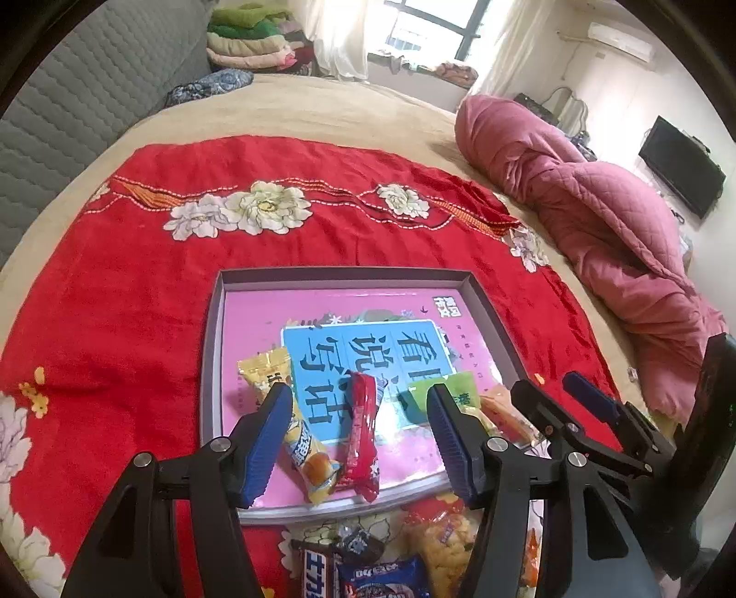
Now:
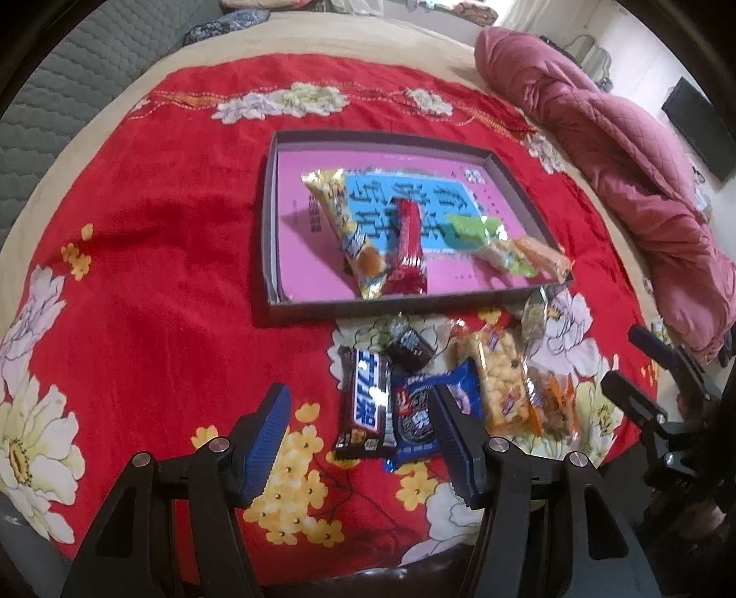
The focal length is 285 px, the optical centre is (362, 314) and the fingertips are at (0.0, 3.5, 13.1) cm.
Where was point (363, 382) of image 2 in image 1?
[312, 581]
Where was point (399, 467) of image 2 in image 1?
out of view
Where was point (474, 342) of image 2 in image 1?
[424, 539]
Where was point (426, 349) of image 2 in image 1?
[375, 549]
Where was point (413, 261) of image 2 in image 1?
[364, 463]
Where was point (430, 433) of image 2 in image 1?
out of view
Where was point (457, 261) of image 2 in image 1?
[418, 438]
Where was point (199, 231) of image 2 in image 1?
[142, 401]
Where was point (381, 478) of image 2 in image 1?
out of view
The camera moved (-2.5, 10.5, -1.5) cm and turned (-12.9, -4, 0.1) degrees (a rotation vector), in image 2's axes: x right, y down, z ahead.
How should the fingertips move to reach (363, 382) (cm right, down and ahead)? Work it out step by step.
In image 1: (312, 581)
Lens distortion: too large to triangulate
Depth ≈ 18.0 cm
Right of the camera = (x - centre x) · depth / focal length = (363 - 362) · 18.0 / 285 = 0.1 cm
Down from the camera = (y - centre y) · depth / focal length = (382 - 314) · 18.0 / 285 = 4.3 cm
From the fingertips = (right, down, depth) - fingertips = (0.1, 4.3, 18.0) - (0.0, 3.5, 13.1) = (0.1, 0.8, 4.9) cm
If I closed now, would that point be between the fingertips? no
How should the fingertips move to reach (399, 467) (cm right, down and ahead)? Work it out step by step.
In image 1: out of view, so can't triangulate
Depth ≈ 16.9 cm
Right of the camera ≈ 2.4 cm
Down from the camera ≈ 10.2 cm
From the fingertips = (right, down, depth) - fingertips = (2.4, 10.2, 16.9) - (0.0, 3.5, 13.1) = (2.4, 6.7, 3.8) cm
If I closed now, would that point be between the fingertips? no
